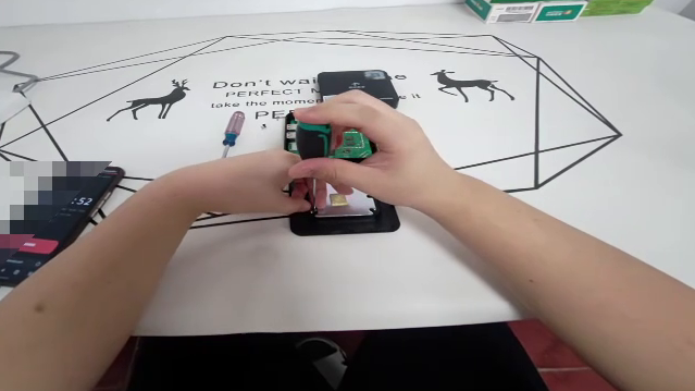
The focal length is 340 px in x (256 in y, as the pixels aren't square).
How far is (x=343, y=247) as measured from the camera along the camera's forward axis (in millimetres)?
341

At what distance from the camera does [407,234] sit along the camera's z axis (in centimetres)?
35.3

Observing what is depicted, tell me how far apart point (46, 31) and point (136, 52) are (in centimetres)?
27.4

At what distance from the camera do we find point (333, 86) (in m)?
0.472

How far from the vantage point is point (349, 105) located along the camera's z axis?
0.198m

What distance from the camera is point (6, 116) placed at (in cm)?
41.1

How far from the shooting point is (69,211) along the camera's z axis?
331 millimetres

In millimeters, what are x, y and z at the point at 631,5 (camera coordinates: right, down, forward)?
(582, -512, 697)

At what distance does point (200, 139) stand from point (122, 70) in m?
0.294

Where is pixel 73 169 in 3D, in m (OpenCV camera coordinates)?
(-0.309, -0.035, 0.349)

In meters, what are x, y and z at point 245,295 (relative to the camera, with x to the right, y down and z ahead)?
(-0.088, 0.108, 0.313)

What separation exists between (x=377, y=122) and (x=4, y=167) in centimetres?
51.7

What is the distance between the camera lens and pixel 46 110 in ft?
1.419

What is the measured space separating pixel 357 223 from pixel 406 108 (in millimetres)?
240

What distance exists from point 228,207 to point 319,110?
0.443 feet

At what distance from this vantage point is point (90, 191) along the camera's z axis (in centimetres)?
34.5

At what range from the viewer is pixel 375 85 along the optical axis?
47.3 centimetres
